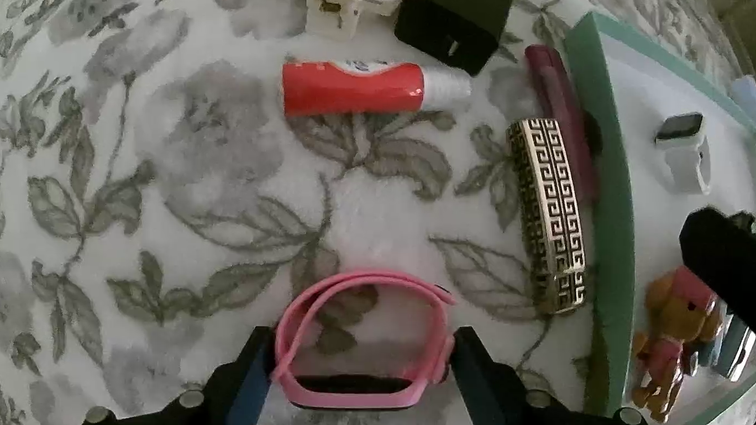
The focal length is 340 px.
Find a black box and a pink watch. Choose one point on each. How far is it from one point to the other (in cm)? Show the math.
Black box: pixel (452, 17), depth ≈ 10.9 cm
Pink watch: pixel (308, 391), depth ≈ 10.3 cm
Offset across the image ≈ 14.8 cm
Depth offset = 10.9 - 10.3 = 0.6 cm
Straight-line distance = √(offset across the image² + depth offset²) = √(14.8² + 0.6²) = 14.8 cm
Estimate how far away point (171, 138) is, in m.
0.12
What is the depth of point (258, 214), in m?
0.12
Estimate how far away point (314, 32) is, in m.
0.13
